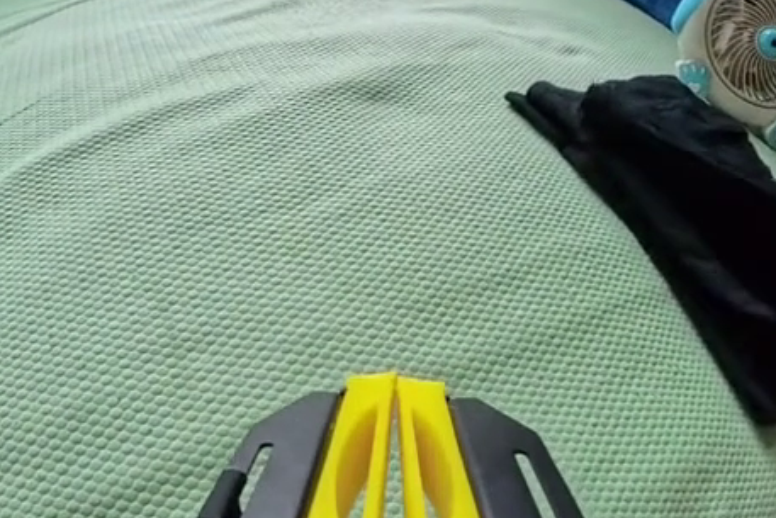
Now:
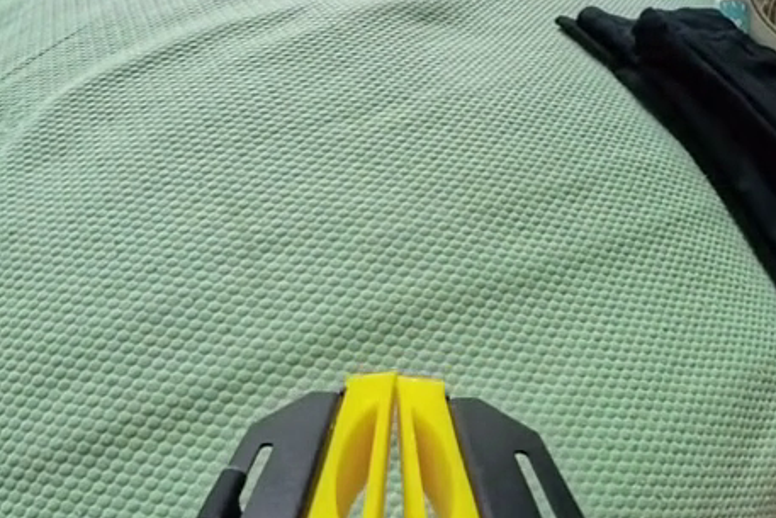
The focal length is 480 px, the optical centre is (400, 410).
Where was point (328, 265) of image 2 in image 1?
[249, 367]
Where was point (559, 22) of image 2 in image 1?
[508, 98]
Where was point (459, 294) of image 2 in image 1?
hidden
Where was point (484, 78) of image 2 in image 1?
[425, 162]
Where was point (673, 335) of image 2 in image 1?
[602, 430]
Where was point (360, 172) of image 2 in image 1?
[289, 267]
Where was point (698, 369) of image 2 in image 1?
[628, 464]
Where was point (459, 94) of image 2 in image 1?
[396, 180]
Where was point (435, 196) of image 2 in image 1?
[362, 292]
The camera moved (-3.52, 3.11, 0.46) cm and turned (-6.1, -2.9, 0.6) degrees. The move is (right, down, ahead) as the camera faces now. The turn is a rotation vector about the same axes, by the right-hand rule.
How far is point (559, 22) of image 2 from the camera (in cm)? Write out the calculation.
Match in image 1: (508, 98)
Lens distortion: too large to triangulate
Estimated depth ≈ 39.3 cm
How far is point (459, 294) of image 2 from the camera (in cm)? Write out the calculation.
Match in image 1: hidden, so can't triangulate
Estimated depth ≈ 28.8 cm
